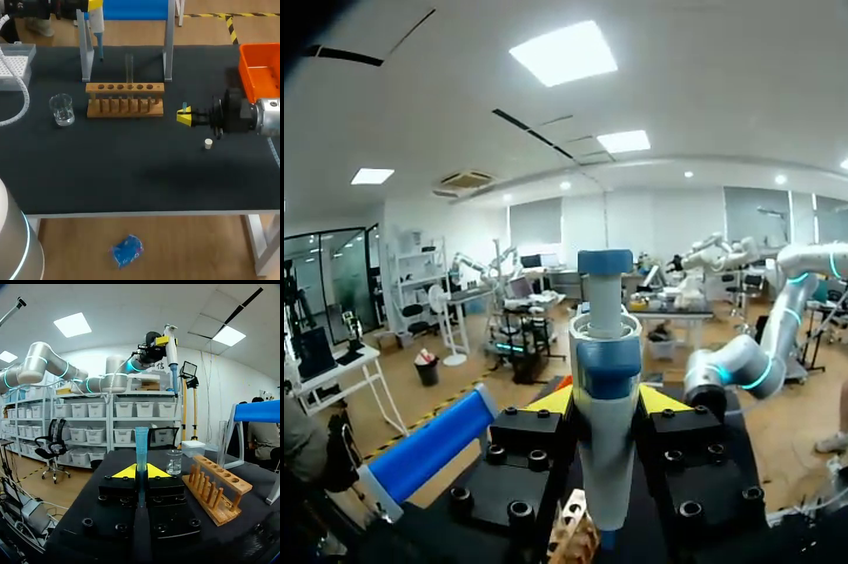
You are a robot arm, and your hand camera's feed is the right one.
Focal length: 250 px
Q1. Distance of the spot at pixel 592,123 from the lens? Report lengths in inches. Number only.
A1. 90.5

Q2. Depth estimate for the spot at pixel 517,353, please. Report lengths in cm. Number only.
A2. 265.0

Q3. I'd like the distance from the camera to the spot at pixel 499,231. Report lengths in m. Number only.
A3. 6.298

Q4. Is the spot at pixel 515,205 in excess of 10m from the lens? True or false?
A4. False

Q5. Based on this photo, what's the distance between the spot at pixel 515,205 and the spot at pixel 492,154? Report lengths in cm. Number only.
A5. 327.2

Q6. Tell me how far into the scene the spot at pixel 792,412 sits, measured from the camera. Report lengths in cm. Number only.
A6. 111.2

